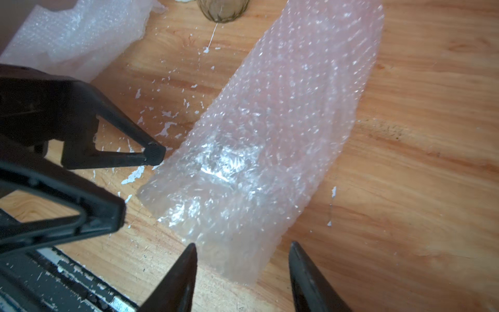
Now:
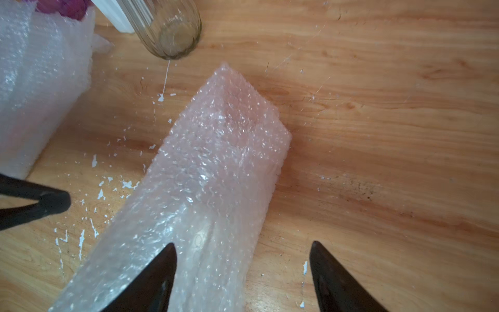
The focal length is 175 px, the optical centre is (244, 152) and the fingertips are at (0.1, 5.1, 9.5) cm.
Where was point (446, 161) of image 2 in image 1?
[471, 114]
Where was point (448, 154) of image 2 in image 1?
[473, 109]
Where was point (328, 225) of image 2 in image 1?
[358, 158]
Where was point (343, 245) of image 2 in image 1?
[372, 175]
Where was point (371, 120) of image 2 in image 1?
[400, 78]
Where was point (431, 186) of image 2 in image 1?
[457, 133]
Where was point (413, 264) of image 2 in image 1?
[441, 196]
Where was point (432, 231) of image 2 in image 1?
[459, 169]
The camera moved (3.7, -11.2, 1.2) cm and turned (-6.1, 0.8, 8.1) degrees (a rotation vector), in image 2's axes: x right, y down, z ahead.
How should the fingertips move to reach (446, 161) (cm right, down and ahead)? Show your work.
In image 1: (471, 114)
Lens distortion: small
Without the rotation = (471, 114) rotated by (6.1, -0.8, -8.1) degrees = (464, 62)
Shift in y = 62 - 161 = -99 px
Pixels from centre = 62 - 152 = -90 px
Depth = (focal length * move down - pixels from centre * move ahead) / shift = (175 * (-11.2) - (-90) * 1.2) / (-99) = (-1960 - (-108)) / (-99) = -1852 / (-99) = 18.7 cm
Right of the camera = (x - centre x) * depth / focal length = (446 - 244) * 18.7 / 175 = 21.6 cm
Down from the camera = (y - centre y) * depth / focal length = (161 - 152) * 18.7 / 175 = 1.0 cm
Offset = (right, down, depth) - fingertips = (21.6, 1.0, 18.7) - (0.1, 5.1, 9.5) = (21.5, -4.1, 9.2) cm
Would closing now pinch that exact spot? no
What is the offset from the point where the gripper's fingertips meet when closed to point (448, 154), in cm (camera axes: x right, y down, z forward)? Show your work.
In image 1: (473, 109)
Lens distortion: small
Without the rotation = (473, 109) rotated by (6.1, -0.8, -8.1) degrees = (466, 57)
Shift in y = 57 - 154 = -97 px
Pixels from centre = 57 - 152 = -95 px
Depth = (focal length * move down - pixels from centre * move ahead) / shift = (175 * (-11.2) - (-95) * 1.2) / (-97) = (-1960 - (-114)) / (-97) = -1846 / (-97) = 19.0 cm
Right of the camera: about 22.3 cm
Down from the camera: about 0.3 cm
Offset = (right, down, depth) - fingertips = (22.3, 0.3, 19.0) - (0.1, 5.1, 9.5) = (22.2, -4.8, 9.5) cm
Would closing now pinch that exact spot? no
